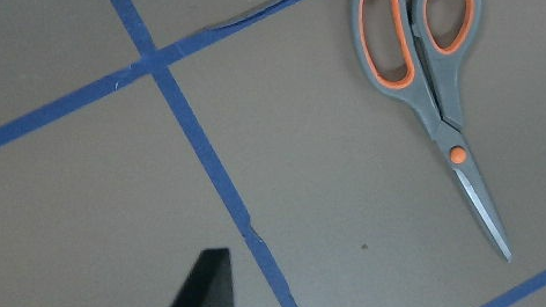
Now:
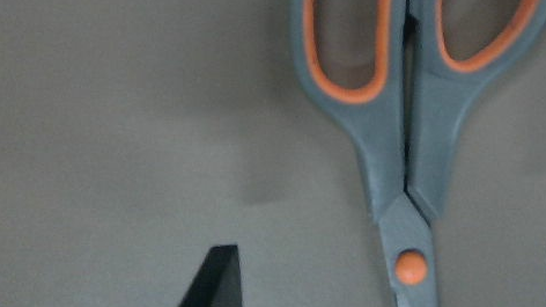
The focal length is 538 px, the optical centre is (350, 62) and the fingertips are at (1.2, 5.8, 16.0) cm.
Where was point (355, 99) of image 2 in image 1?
[403, 85]
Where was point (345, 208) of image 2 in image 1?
[415, 138]
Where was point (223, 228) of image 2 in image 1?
[360, 168]
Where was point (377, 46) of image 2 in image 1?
[405, 56]
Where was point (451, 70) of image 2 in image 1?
[443, 54]
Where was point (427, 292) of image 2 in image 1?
[470, 164]
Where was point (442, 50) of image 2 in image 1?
[436, 46]
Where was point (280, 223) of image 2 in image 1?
[386, 157]
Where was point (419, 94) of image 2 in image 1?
[432, 71]
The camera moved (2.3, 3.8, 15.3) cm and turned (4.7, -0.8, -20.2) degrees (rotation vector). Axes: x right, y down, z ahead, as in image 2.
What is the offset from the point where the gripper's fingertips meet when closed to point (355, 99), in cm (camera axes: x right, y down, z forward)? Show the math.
Same point in image 1: (403, 85)
Lens distortion: small
Corrected for the turn = (403, 85) rotated by (-4.7, 0.8, 20.2) degrees = (392, 147)
Parallax in y = 147 - 99 = 48 px
Pixels from centre = 147 - 62 = 85 px
Depth = (focal length × move down - pixels from centre × move ahead) / parallax = (538 × 3.8 - 85 × 15.3) / 48 = (2044.4 - 1300.5) / 48 = 743.9 / 48 = 15.5 cm
Right of the camera = (x - centre x) × depth / focal length = (355 - 350) × 15.5 / 538 = 0.1 cm
Down from the camera = (y - centre y) × depth / focal length = (99 - 62) × 15.5 / 538 = 1.1 cm
Offset = (right, down, depth) - fingertips = (0.1, 1.1, 15.5) - (1.2, 5.8, 16.0) = (-1.1, -4.7, -0.5) cm
If I closed now, would that point be between the fingertips? no
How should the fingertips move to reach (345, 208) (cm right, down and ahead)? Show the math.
Same point in image 1: (415, 138)
Lens distortion: small
Corrected for the turn = (415, 138) rotated by (-4.7, 0.8, 20.2) degrees = (385, 202)
Parallax in x = 385 - 345 = 40 px
Pixels from centre = 385 - 350 = 35 px
Depth = (focal length × move right - pixels from centre × move ahead) / parallax = (538 × 2.3 - 35 × 15.3) / 40 = (1237.4 - 535.5) / 40 = 701.9 / 40 = 17.5 cm
Right of the camera = (x - centre x) × depth / focal length = (345 - 350) × 17.5 / 538 = -0.2 cm
Down from the camera = (y - centre y) × depth / focal length = (208 - 62) × 17.5 / 538 = 4.7 cm
Offset = (right, down, depth) - fingertips = (-0.2, 4.7, 17.5) - (1.2, 5.8, 16.0) = (-1.4, -1.1, 1.5) cm
If I closed now, would that point be between the fingertips? no
